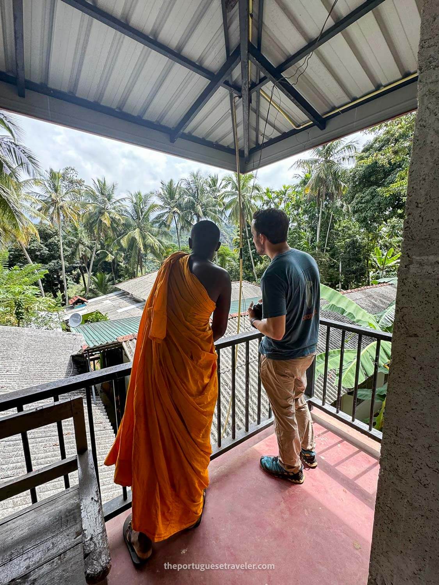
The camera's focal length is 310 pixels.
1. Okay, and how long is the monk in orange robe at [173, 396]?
Around 166 cm.
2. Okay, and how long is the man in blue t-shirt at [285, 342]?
Around 155 cm.
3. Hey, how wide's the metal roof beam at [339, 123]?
Around 18 cm.
